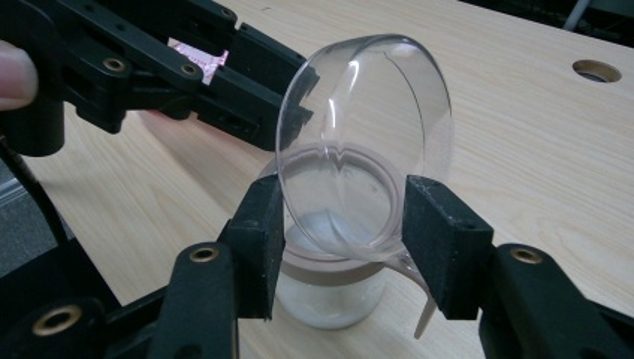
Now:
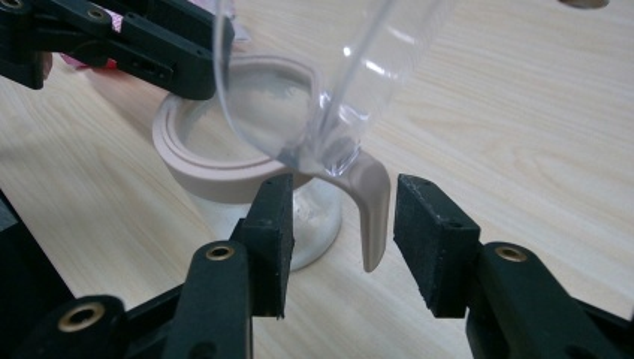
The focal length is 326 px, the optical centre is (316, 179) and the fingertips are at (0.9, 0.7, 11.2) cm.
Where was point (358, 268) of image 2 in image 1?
[407, 334]
